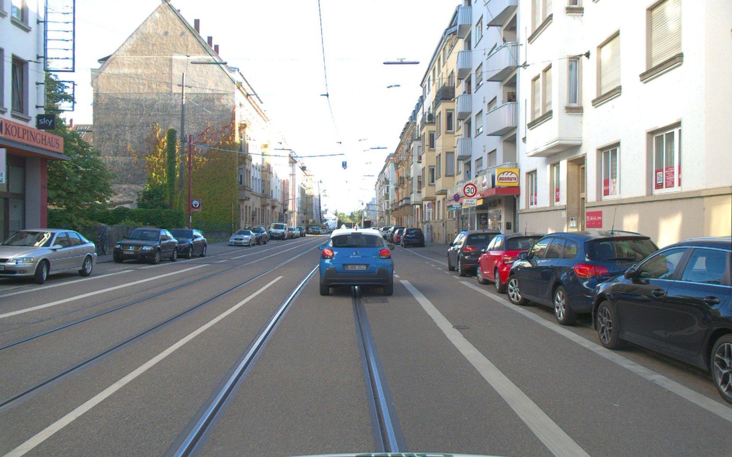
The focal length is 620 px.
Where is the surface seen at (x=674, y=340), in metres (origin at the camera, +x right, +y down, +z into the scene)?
(3.34, 1.22, 6.78)

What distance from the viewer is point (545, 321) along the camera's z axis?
415 inches

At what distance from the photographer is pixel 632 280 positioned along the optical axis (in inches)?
305

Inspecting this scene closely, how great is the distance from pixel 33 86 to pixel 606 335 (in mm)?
22990

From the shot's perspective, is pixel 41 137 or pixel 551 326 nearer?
pixel 551 326

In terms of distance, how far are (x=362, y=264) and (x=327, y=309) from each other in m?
1.93

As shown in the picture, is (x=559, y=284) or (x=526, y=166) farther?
(x=526, y=166)

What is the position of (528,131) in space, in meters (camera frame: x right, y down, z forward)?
(6.25, -3.56, 24.52)

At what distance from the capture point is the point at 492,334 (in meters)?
9.07

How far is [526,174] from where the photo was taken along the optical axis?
27.9 metres

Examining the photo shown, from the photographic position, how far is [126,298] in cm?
1338

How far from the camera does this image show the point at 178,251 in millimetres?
29004

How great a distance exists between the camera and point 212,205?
63898mm

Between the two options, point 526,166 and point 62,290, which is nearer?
point 62,290

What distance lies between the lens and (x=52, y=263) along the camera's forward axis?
1736 cm

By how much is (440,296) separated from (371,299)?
5.47 feet

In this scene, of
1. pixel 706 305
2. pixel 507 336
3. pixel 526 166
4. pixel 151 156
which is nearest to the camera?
pixel 706 305

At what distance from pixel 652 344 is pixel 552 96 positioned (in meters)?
15.5

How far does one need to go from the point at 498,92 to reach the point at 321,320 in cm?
2570

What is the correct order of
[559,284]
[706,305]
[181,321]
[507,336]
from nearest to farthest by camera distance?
[706,305]
[507,336]
[181,321]
[559,284]

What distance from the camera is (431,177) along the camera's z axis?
58.6 metres

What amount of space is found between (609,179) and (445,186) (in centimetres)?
2839

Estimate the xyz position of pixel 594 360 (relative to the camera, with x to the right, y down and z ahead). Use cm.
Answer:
(266, 156, 738)
